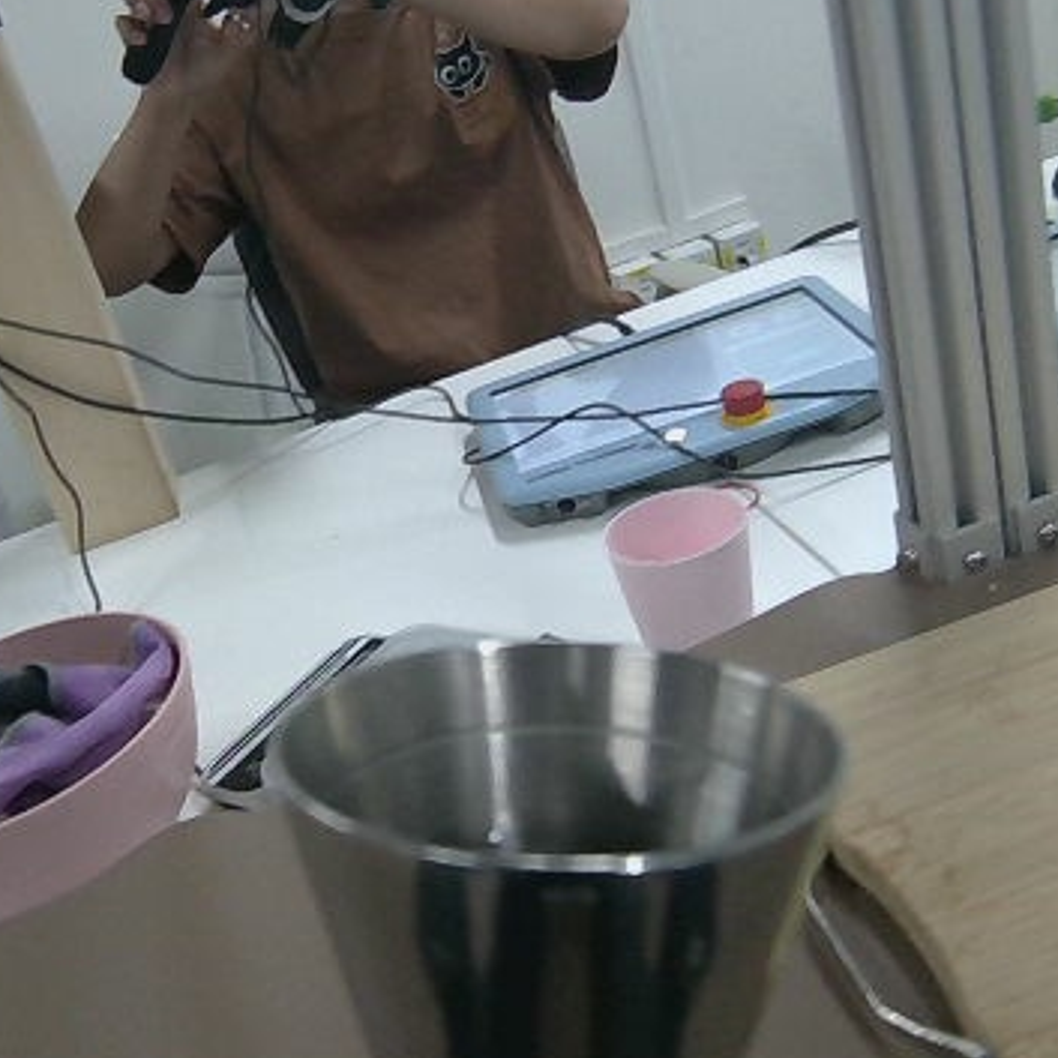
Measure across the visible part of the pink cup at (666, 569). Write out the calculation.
Real span ≈ 6.9 cm
Endpoints: (617, 572), (751, 566)
Apparent span = sqrt((751 - 617)^2 + (572 - 566)^2) = 134 px
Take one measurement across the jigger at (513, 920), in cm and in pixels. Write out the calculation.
Real span ≈ 5.5 cm
Endpoints: (325, 920), (798, 920)
Apparent span = 798 - 325 = 473 px
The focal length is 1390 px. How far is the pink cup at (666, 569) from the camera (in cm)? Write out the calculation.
Distance from the camera = focal length * real span / apparent span = 1390 * 6.9 / 134 = 71.6 cm
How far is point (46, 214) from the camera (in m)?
1.053
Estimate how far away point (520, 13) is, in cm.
131.0
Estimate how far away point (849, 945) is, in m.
0.418
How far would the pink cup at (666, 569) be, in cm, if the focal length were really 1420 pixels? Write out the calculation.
Distance from the camera = focal length * real span / apparent span = 1420 * 6.9 / 134 = 73.1 cm
